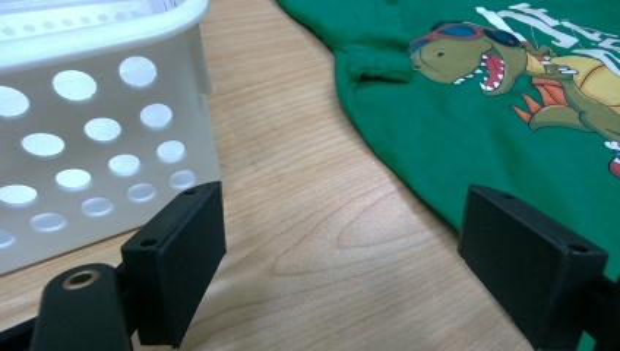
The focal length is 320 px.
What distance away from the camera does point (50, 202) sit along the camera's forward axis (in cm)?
10.1

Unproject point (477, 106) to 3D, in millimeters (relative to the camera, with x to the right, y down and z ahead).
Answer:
(101, -42, 190)

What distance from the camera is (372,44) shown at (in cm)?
21.7

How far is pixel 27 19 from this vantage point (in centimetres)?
24.7

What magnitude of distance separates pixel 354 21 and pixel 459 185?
168 mm

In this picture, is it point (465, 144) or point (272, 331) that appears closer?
point (272, 331)

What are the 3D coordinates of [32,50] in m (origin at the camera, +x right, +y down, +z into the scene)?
(-0.057, -0.026, 0.064)

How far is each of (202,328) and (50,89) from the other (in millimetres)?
83

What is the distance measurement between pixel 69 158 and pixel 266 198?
0.074 meters

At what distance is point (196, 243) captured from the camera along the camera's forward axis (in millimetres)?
76

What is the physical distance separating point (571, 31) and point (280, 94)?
254mm

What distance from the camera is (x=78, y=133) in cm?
8.8

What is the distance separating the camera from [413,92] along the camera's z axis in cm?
19.6

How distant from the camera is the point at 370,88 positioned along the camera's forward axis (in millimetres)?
196

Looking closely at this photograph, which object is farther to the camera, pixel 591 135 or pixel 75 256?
pixel 591 135

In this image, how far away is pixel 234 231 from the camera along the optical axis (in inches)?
5.20

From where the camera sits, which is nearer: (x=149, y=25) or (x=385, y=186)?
(x=149, y=25)

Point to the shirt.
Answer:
[474, 123]
